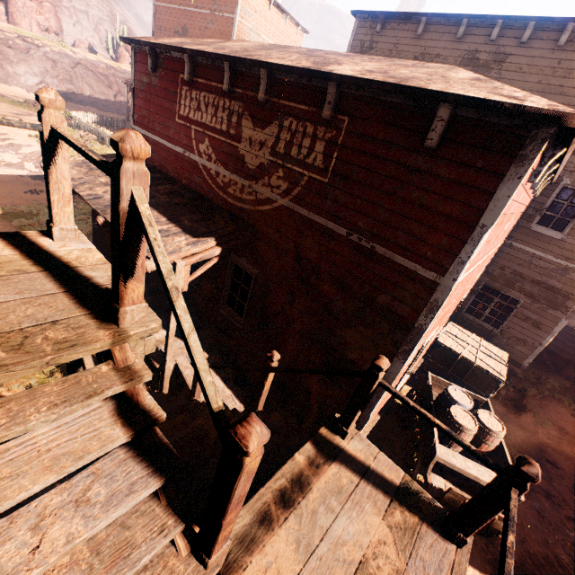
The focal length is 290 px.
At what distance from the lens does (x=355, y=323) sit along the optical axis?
5.19 metres

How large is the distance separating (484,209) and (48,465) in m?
4.71

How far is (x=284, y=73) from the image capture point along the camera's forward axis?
16.7 ft

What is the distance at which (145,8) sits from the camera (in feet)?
254

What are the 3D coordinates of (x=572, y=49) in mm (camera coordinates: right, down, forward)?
(8395, -6993, 8461)

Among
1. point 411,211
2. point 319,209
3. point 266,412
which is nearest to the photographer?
point 411,211

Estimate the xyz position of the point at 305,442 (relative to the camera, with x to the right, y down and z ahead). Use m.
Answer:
(0.21, 1.82, 3.38)

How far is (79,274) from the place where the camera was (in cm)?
226

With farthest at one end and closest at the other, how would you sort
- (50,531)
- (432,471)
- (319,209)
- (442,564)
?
(432,471) > (319,209) > (442,564) > (50,531)

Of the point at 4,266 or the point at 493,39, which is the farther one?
the point at 493,39

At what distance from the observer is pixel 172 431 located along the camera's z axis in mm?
4512

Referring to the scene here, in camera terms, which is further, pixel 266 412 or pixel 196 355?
pixel 266 412

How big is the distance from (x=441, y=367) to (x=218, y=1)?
81.3 feet

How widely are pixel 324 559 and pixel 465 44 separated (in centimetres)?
1440

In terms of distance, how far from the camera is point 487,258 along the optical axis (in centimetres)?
787

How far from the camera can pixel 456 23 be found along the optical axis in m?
10.0

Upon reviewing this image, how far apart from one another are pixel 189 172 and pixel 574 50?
1173 centimetres

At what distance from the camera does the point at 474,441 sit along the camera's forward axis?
6387 millimetres

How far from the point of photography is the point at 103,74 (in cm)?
3509

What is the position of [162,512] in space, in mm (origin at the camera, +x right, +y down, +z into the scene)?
(-776, 1393, 1779)

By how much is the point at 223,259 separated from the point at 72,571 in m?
6.25

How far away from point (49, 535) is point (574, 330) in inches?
920

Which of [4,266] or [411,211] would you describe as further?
[411,211]
